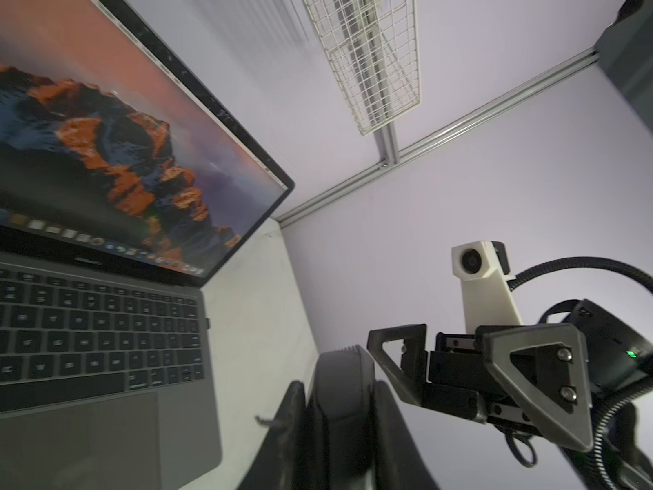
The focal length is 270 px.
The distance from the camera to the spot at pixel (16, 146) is 208 millimetres.
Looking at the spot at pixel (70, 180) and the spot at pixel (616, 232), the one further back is the spot at pixel (616, 232).
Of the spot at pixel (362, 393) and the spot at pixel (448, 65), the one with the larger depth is the spot at pixel (448, 65).
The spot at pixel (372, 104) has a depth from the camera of 532 millimetres.
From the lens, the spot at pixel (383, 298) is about 755 millimetres away.
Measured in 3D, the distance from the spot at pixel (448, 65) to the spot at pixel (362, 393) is 657 millimetres.
